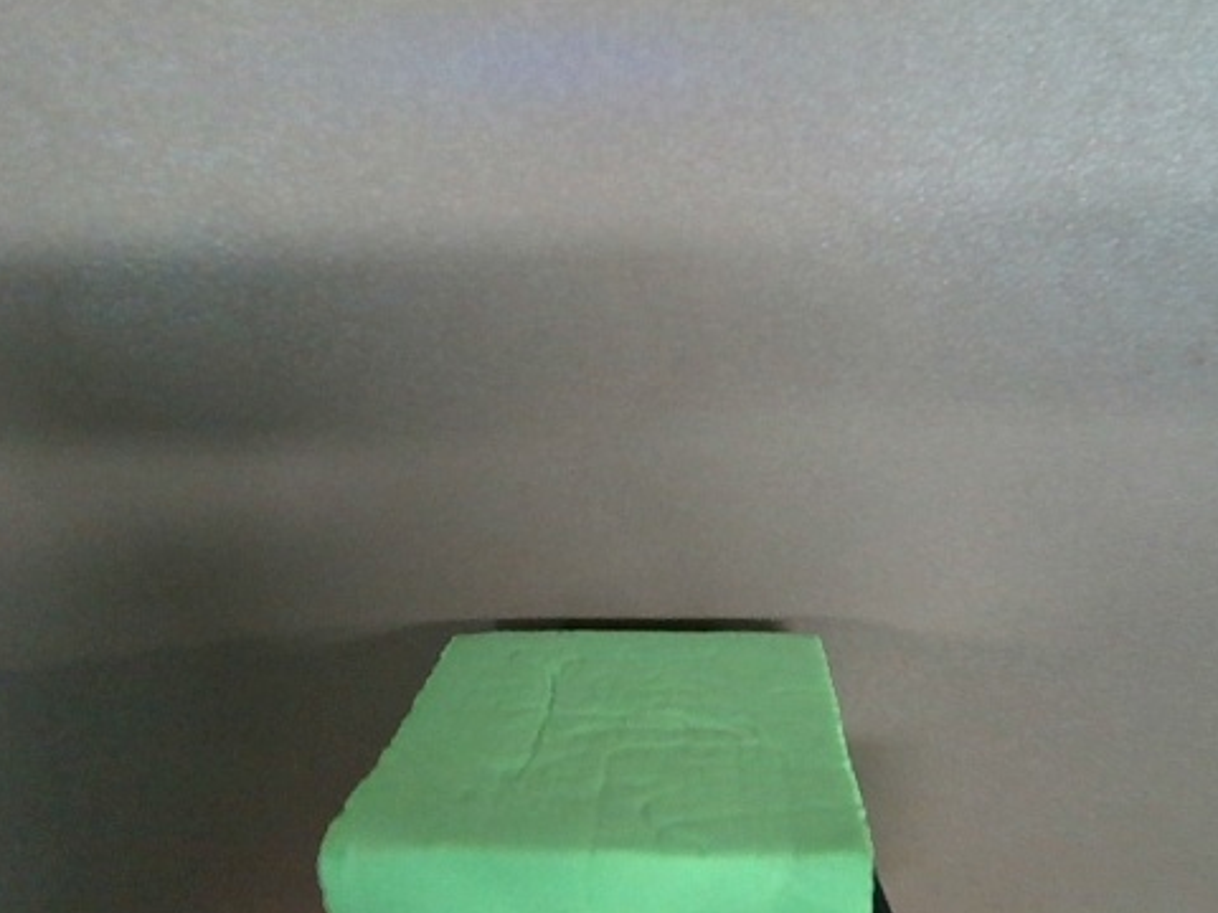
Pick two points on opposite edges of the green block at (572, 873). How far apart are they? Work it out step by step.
Real size ≈ 5.8 cm
Edge pixels: (320, 873), (871, 873)
Size in the image = 871 - 320 = 551 px
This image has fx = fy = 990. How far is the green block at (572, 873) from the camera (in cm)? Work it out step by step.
Distance from the camera = focal length * real size / size in the image = 990 * 5.8 / 551 = 10.4 cm
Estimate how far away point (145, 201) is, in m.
0.146
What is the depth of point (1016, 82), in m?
0.142
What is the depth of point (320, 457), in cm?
15.7
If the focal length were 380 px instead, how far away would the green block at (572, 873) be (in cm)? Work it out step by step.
Distance from the camera = focal length * real size / size in the image = 380 * 5.8 / 551 = 4.0 cm
